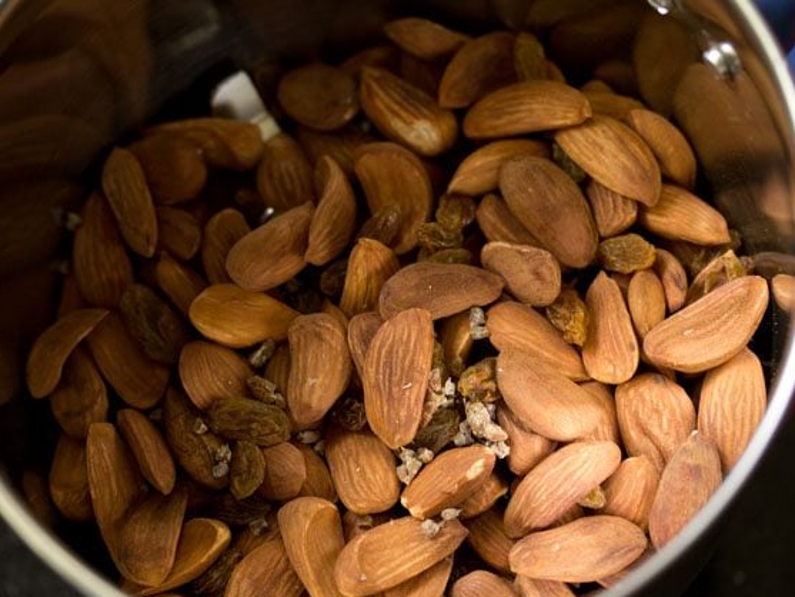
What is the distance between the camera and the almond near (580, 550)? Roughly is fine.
28 cm
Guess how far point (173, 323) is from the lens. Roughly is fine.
31 cm
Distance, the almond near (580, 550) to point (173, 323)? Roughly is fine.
9 cm
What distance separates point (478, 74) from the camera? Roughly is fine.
32 cm
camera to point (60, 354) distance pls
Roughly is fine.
30 cm
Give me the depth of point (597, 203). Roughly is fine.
31 cm
